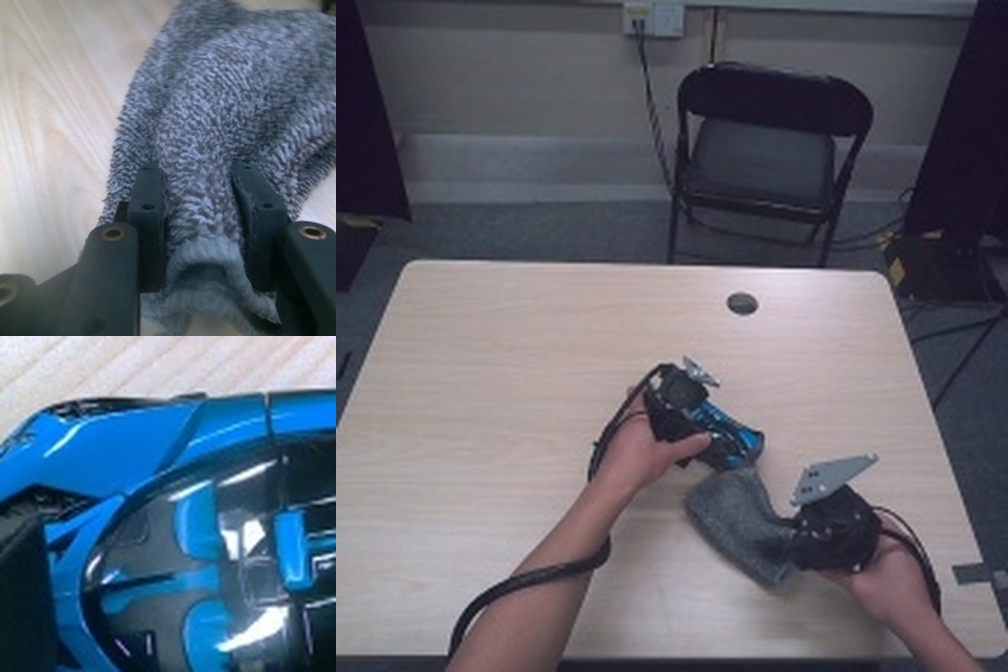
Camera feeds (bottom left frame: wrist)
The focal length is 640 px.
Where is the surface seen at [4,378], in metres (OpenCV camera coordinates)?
(-0.034, -0.027, 0.147)

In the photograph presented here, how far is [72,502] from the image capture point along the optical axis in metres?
0.097

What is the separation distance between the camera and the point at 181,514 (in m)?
0.098

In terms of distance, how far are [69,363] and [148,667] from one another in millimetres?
78

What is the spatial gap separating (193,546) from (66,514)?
0.019 meters

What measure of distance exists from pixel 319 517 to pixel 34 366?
0.268 feet

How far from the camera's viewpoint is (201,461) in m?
0.101

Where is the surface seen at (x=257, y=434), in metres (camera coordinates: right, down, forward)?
(0.015, -0.011, 0.102)

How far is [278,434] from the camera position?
0.101 m

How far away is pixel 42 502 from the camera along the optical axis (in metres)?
0.098

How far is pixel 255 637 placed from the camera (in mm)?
91

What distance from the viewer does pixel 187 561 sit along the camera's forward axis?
3.80 inches

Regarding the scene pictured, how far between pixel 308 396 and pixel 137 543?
0.038 m

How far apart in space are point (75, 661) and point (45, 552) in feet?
0.051

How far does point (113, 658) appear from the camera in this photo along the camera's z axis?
0.093 metres

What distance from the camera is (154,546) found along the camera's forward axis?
9.8cm

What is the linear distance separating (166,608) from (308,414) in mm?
39

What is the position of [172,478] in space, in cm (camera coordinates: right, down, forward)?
(0.1, -0.4, 10.1)
